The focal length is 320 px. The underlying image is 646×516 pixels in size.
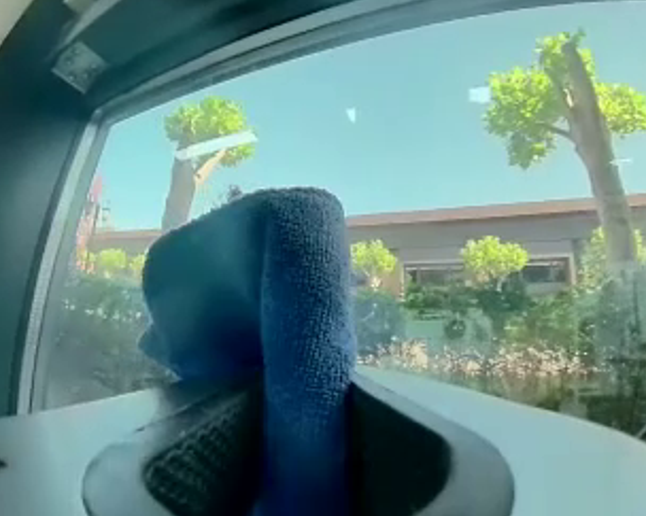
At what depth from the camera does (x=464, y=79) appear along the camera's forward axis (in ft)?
0.560

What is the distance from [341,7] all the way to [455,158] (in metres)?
0.122

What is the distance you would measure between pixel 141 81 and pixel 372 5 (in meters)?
0.219

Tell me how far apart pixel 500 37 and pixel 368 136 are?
0.355 feet

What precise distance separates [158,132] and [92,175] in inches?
3.73

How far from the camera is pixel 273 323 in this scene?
0.097 m

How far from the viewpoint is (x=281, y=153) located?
0.706 feet

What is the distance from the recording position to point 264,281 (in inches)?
4.01

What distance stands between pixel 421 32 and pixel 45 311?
0.391 meters

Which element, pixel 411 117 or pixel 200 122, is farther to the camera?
pixel 200 122

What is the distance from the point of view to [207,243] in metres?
0.111

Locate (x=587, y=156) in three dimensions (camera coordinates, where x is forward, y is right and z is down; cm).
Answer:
(14.6, 14.9, -5.2)

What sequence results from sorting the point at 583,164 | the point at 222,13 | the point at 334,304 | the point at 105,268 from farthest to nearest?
the point at 105,268
the point at 222,13
the point at 583,164
the point at 334,304

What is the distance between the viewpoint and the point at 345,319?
0.326ft

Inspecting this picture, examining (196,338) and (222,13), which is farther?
(222,13)

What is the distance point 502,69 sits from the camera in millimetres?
161

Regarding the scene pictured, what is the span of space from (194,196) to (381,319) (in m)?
0.168

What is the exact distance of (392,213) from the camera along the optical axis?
0.186 m

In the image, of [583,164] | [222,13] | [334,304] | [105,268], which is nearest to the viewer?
[334,304]

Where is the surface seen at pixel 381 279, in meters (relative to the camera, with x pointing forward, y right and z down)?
(0.186, 0.034, 0.013)

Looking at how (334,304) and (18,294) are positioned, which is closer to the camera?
(334,304)

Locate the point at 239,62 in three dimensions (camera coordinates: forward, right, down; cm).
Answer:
(22.2, -6.7, -15.5)

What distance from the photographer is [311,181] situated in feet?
0.674
